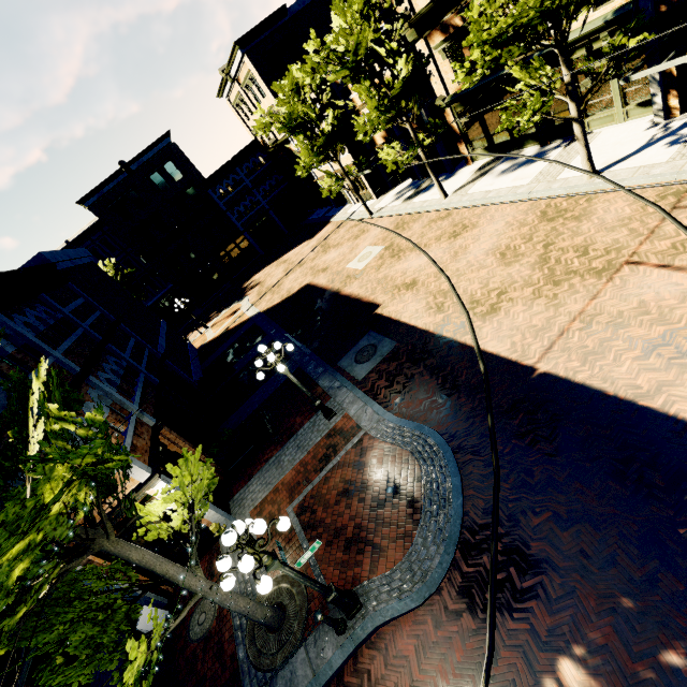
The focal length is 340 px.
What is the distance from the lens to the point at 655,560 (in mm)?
5266

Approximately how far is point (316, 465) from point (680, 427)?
8673 mm

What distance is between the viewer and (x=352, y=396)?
12.1 metres

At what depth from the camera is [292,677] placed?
6945 millimetres

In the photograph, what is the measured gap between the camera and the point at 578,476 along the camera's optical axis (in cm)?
664

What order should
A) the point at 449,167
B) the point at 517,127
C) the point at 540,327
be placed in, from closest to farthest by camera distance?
the point at 540,327 < the point at 517,127 < the point at 449,167

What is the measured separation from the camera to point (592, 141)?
48.4 ft

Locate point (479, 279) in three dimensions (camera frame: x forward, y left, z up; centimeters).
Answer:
(1282, -507, 238)

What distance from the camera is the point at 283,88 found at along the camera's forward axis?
19.9m

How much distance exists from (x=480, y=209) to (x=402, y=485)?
13865 mm

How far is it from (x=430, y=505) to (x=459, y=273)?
9.28 meters

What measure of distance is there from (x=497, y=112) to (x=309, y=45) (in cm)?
1000

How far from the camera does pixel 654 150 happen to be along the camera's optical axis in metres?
11.8

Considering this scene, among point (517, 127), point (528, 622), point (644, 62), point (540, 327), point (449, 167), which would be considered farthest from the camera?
point (449, 167)

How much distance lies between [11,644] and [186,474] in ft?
12.0

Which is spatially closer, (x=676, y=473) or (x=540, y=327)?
(x=676, y=473)

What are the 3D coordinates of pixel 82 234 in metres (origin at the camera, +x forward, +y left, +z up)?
(37.25, 28.34, 11.82)

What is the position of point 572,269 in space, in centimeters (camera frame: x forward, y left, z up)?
(1041, -695, 223)

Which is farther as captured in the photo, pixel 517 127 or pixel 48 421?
pixel 517 127

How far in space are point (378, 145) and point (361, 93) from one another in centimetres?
1027

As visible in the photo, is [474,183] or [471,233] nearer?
[471,233]

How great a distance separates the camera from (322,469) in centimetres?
1055

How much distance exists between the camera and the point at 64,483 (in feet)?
14.0
